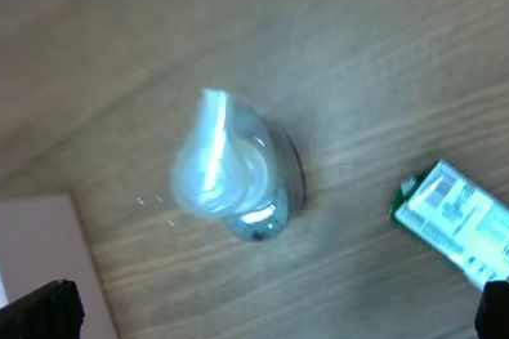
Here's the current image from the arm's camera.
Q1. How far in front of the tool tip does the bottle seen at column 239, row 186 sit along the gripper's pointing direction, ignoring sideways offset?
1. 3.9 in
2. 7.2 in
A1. 1.

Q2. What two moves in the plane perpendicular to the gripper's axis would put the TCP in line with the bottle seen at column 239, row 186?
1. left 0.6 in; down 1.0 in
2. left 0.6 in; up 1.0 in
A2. 1.

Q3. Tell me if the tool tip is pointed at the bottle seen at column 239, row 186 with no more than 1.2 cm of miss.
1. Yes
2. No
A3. 2.

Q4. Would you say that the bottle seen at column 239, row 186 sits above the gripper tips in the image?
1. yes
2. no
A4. 1.

